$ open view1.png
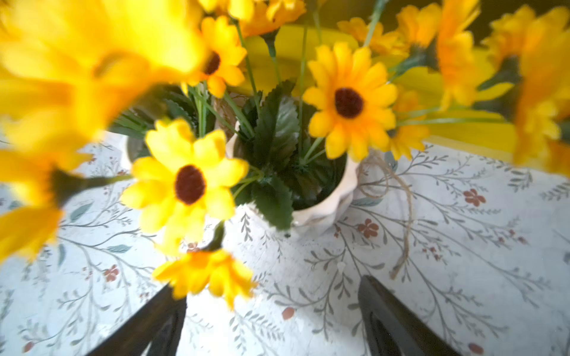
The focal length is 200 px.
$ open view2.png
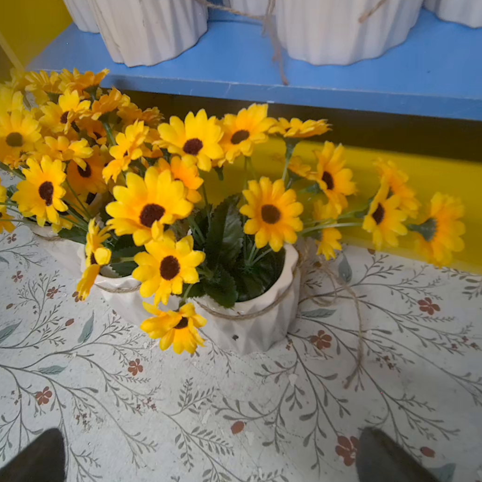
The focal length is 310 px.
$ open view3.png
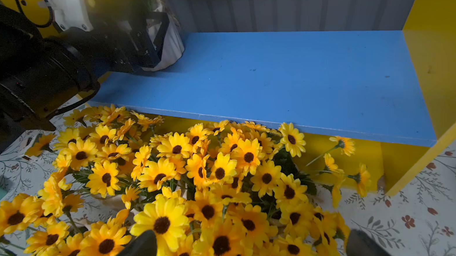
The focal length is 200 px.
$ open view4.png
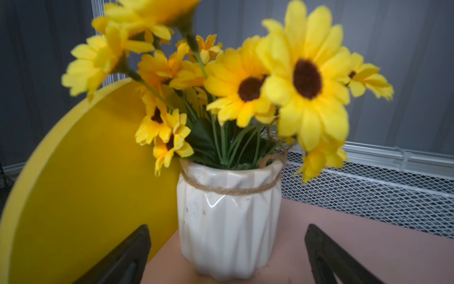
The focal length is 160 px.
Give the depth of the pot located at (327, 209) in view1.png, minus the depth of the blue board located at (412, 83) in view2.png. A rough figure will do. -7 centimetres
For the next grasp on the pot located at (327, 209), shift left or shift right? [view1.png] Right
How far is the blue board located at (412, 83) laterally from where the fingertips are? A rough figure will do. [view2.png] Right: 11 centimetres
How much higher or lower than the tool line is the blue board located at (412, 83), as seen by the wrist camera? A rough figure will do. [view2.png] Up: 10 centimetres
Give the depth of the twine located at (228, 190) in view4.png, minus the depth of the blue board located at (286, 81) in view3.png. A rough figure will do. -19 centimetres
